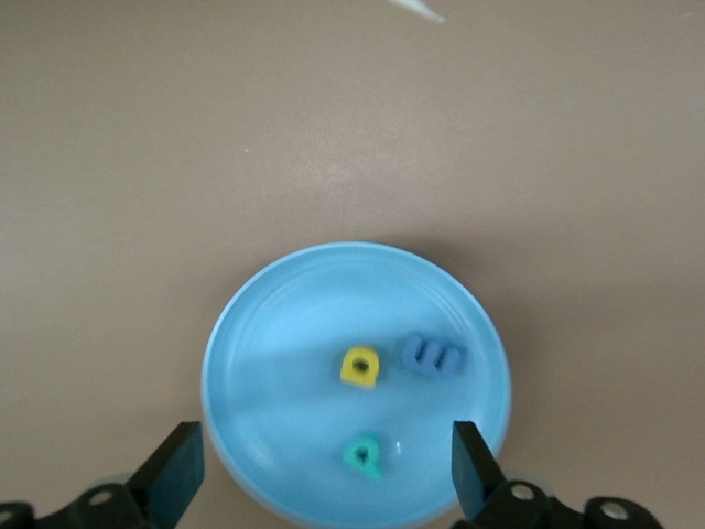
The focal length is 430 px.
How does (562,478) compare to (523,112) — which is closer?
(523,112)

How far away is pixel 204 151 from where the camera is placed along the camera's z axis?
0.282 meters

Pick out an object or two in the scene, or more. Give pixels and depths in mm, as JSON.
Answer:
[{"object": "blue plate", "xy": [253, 331], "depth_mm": 284}]

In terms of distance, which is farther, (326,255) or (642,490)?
(642,490)

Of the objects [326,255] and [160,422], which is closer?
[326,255]

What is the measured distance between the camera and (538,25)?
262mm

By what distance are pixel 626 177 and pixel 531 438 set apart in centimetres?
18.8

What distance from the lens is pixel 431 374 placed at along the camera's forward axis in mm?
284

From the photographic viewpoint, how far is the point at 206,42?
27.2cm

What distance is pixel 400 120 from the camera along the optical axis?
0.898 ft

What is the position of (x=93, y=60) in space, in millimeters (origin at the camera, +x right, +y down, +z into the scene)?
(-172, -137, 277)

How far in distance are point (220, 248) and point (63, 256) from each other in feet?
0.373

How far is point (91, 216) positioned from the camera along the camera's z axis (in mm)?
292

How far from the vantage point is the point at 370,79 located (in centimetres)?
27.1

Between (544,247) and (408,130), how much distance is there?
0.118 meters

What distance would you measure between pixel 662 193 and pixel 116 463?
0.429 m

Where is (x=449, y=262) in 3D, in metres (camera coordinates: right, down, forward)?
(0.063, -0.004, 0.286)

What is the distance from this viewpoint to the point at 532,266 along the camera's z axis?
284 mm
